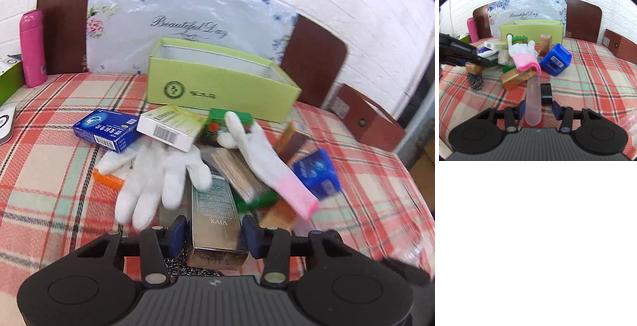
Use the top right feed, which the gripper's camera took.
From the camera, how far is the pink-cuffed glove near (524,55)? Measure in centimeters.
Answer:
Estimated at 19.8 centimeters.
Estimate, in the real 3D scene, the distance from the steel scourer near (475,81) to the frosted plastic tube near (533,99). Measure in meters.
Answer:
roughly 0.144 meters
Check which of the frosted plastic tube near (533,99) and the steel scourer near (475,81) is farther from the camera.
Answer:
Looks like the steel scourer.
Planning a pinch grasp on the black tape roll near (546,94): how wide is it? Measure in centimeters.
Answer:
1.8 centimeters, roughly.
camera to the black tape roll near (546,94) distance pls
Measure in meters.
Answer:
About 0.145 meters.
